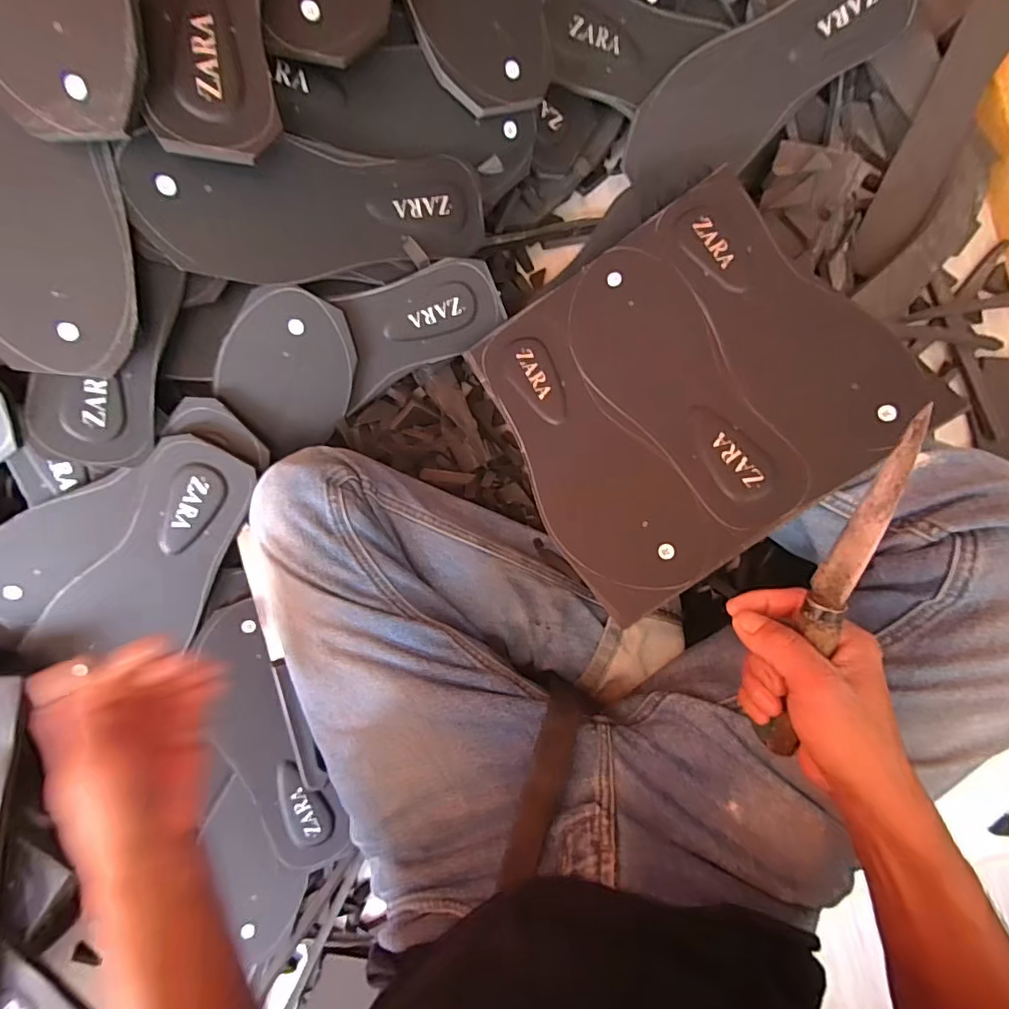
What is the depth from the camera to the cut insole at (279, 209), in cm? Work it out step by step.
Edges: (127, 209), (484, 214)
Physical size across the line of sight ≈ 26.8 cm
Size in pixels = √((484 - 127)² + (214 - 209)²) = 357 px
Focal length ≈ 520 px
Depth = focal length × physical size / size in pixels = 520 × 26.8 / 357 = 39.0 cm
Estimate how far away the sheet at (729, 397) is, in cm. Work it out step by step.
Edges: (559, 552), (882, 322)
Physical size across the line of sight ≈ 30.0 cm
Size in pixels = √((882 - 559)² + (552 - 322)²) = 397 px
Depth = focal length × physical size / size in pixels = 520 × 30.0 / 397 = 39.3 cm
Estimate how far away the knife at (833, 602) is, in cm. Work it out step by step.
Edges: (919, 413), (775, 753)
Physical size across the line of sight ≈ 20.2 cm
Size in pixels = √((919 - 775)² + (753 - 413)²) = 369 px
Depth = focal length × physical size / size in pixels = 520 × 20.2 / 369 = 28.5 cm
